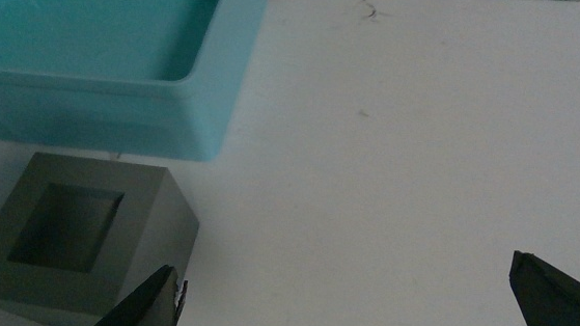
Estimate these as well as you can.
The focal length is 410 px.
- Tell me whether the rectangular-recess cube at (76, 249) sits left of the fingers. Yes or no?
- yes
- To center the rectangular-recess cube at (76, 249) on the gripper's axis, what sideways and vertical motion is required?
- left: 13.1cm, down: 8.2cm
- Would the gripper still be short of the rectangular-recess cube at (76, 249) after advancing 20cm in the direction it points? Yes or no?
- no
